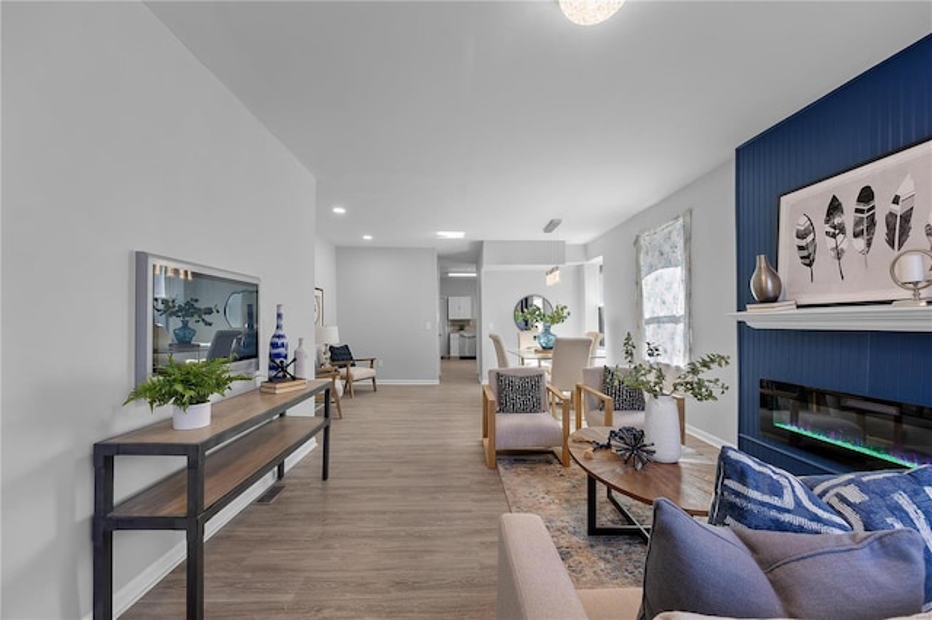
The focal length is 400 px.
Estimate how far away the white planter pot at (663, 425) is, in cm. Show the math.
Edge pixels: (661, 395), (665, 463)
True size ≈ 37.5 cm
Size in pixels = √((665 − 661)² + (463 − 395)²) = 68 px
Distance from the camera = focal length × true size ÷ size in pixels = 400 × 37.5 ÷ 68 = 220.6 cm
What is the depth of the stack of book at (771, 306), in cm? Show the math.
Edge pixels: (745, 307), (796, 304)
True size ≈ 36.3 cm
Size in pixels = √((796 − 745)² + (307 − 304)²) = 51 px
Distance from the camera = focal length × true size ÷ size in pixels = 400 × 36.3 ÷ 51 = 284.7 cm
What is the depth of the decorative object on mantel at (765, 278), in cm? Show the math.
Edge pixels: (764, 254), (764, 303)
True size ≈ 35.4 cm
Size in pixels = 303 − 254 = 49 px
Distance from the camera = focal length × true size ÷ size in pixels = 400 × 35.4 ÷ 49 = 289.0 cm
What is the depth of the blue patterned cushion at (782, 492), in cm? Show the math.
Edge pixels: (710, 506), (852, 528)
True size ≈ 29.8 cm
Size in pixels = √((852 − 710)² + (528 − 506)²) = 144 px
Distance from the camera = focal length × true size ÷ size in pixels = 400 × 29.8 ÷ 144 = 82.8 cm
